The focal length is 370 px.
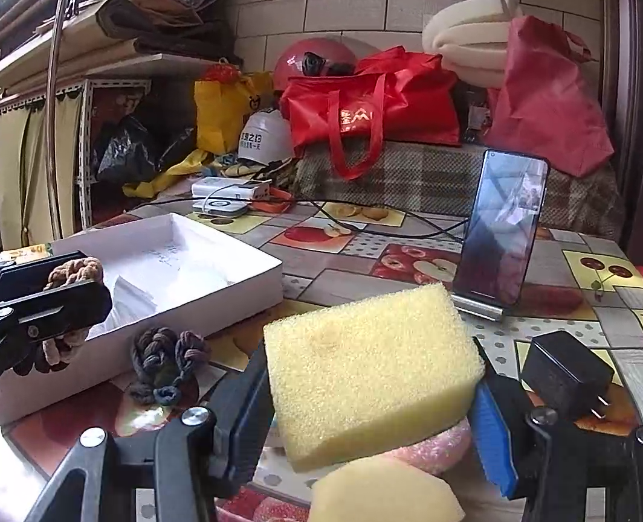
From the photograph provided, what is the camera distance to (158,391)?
0.23m

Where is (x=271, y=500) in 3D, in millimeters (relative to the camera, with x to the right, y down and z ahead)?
(-30, 126, 166)

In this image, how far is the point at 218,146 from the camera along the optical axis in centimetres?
102.7

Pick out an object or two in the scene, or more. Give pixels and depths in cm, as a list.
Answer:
- pink plush toy (436, 448): 16.0 cm
- power bank (228, 190): 67.9 cm
- stand (479, 307): 33.8 cm
- yellow sponge (367, 375): 9.4 cm
- black charger plug (567, 372): 20.3 cm

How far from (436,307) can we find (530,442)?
0.163ft

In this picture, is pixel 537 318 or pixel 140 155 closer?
pixel 537 318

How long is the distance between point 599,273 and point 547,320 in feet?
0.58

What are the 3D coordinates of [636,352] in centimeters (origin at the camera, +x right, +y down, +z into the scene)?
(29.1, 9.2, 24.9)

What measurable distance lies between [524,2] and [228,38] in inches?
38.78

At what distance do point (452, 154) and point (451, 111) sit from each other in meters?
0.10

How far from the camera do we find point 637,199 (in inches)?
21.68

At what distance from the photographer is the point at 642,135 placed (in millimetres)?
526

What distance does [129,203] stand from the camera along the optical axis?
1.24 meters

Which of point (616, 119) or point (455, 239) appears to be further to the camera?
point (616, 119)

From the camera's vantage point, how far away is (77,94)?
0.95 metres

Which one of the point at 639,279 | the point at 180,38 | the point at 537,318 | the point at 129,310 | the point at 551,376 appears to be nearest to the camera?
the point at 551,376

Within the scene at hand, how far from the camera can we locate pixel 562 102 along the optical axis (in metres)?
0.57

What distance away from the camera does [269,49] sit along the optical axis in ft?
3.68
